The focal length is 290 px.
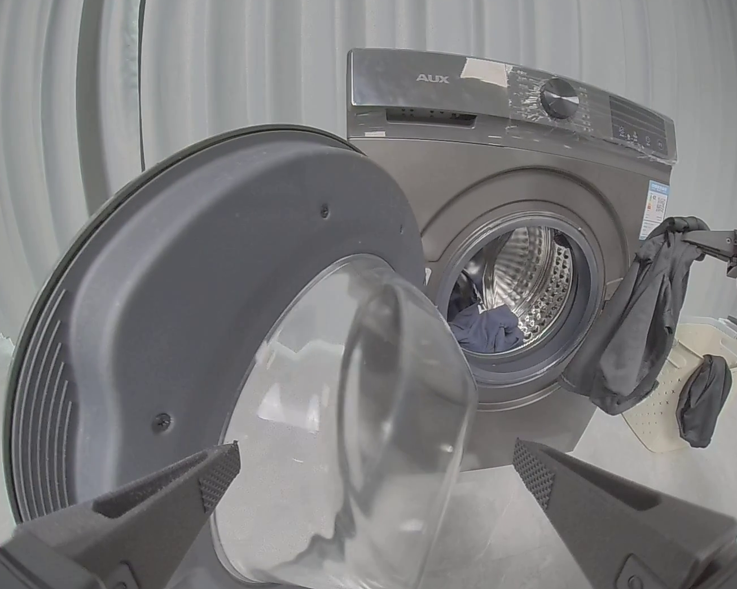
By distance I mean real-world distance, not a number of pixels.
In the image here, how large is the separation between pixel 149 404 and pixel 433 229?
1.309ft

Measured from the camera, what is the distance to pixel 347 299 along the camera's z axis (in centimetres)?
18.7

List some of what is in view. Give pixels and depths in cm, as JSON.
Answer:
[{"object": "open door", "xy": [203, 319], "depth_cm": 10.0}]

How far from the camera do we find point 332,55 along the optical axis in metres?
0.73

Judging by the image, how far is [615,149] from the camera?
0.35m

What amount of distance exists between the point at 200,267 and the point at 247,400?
68 mm

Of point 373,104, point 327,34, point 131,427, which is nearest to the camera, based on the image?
point 131,427

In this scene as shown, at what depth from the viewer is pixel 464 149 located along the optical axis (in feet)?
1.19

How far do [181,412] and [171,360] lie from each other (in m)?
0.02

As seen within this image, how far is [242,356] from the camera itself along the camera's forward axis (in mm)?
122

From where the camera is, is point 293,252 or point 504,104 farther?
point 504,104

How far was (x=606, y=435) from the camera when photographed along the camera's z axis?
69.5 centimetres

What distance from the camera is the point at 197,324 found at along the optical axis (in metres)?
0.10

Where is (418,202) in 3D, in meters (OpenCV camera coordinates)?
(0.069, -0.129, 0.395)

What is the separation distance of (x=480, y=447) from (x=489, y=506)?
5.89 inches

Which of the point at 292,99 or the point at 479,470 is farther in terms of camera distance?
the point at 292,99

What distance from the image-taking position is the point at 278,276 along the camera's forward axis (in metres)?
0.14

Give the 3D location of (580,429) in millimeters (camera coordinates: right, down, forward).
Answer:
(548, 347, 607)
